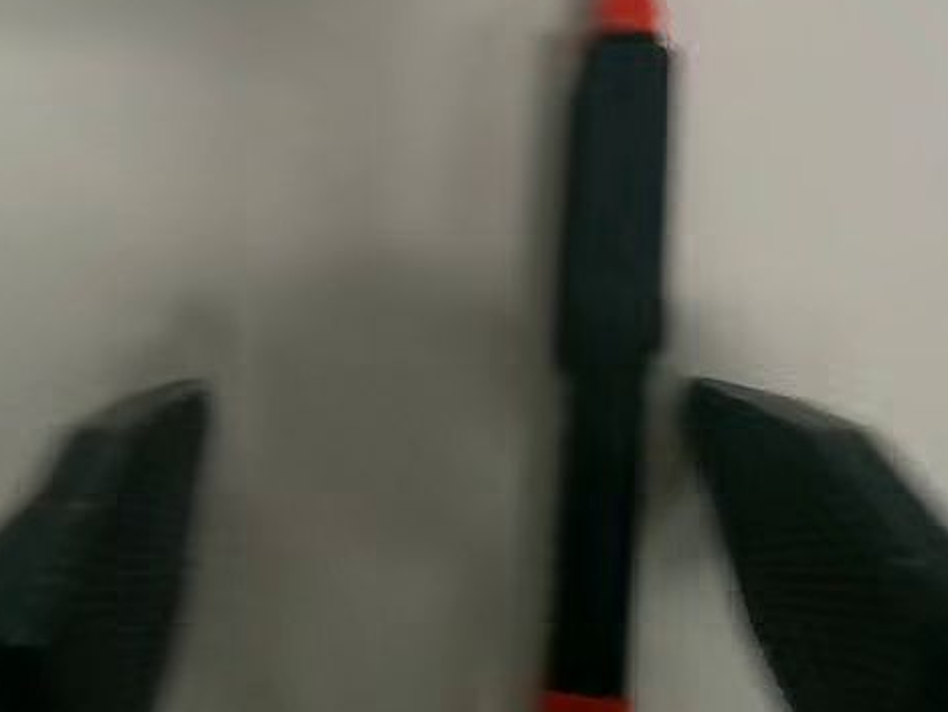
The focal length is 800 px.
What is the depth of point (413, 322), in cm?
10.8
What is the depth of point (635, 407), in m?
0.10
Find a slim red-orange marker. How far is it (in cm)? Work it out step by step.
Pixel: (611, 261)
Opposite edges: (558, 347), (655, 352)
Span in the image = √((655 - 558)² + (352 - 347)²) = 97 px
Physical span ≈ 1.2 cm
Distance from the camera = focal length × physical span / span in the image = 800 × 1.2 / 97 = 9.9 cm
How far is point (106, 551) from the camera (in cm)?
6.8
